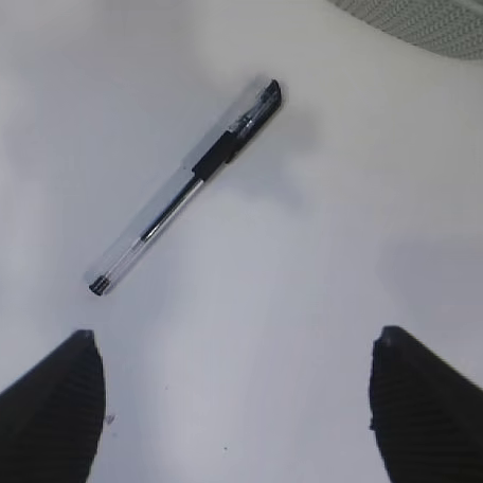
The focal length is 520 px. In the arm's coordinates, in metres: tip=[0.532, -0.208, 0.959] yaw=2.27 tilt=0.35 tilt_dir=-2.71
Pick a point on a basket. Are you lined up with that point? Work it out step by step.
Basket: at (458, 29)
Spot straight below the gripper: (200, 255)
Offset right in the picture ≈ 0.121 m
Offset up in the picture ≈ 0.111 m
Picture right, in the arm's axes = (cos(yaw), sin(yaw)) = (cos(2.27), sin(2.27)) = (-0.644, 0.765)
Picture up, in the arm's axes = (-sin(yaw), cos(yaw)) = (-0.765, -0.644)
Move = offset right × picture right + offset up × picture up = 0.121 × (-0.644, 0.765) + 0.111 × (-0.765, -0.644) = (-0.163, 0.021) m
Target = tip + move = (0.532, -0.208) + (-0.163, 0.021) = (0.369, -0.187) m
Distance to move = √((-0.163)² + 0.021²) = 0.164 m
Lined up (within 0.02 m)? 0.164 ≥ 0.02, so no
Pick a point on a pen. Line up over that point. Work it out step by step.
Pen: at (242, 131)
Spot straight below the gripper: (200, 255)
Offset right in the picture ≈ 0.023 m
Offset up in the picture ≈ 0.067 m
Picture right, in the arm's axes = (cos(yaw), sin(yaw)) = (cos(2.27), sin(2.27)) = (-0.644, 0.765)
Picture up, in the arm's axes = (-sin(yaw), cos(yaw)) = (-0.765, -0.644)
Move = offset right × picture right + offset up × picture up = 0.023 × (-0.644, 0.765) + 0.067 × (-0.765, -0.644) = (-0.066, -0.026) m
Target = tip + move = (0.532, -0.208) + (-0.066, -0.026) = (0.466, -0.234) m
Distance to move = √((-0.066)² + (-0.026)²) = 0.071 m
Lined up to begin with (within 0.02 m)? 0.071 ≥ 0.02, so no
